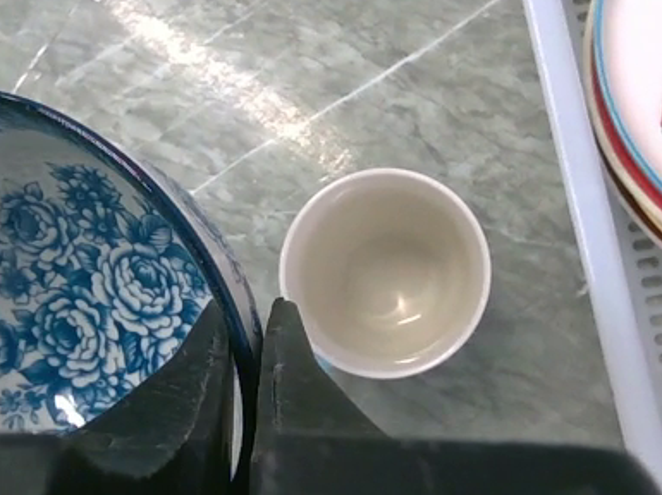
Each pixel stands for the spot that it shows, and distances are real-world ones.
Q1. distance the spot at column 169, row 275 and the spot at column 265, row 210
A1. 21.7 cm

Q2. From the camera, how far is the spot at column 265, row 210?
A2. 38.1 cm

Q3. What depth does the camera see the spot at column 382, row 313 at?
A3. 36.1 cm

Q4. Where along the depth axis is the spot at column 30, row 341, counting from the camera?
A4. 17.5 cm

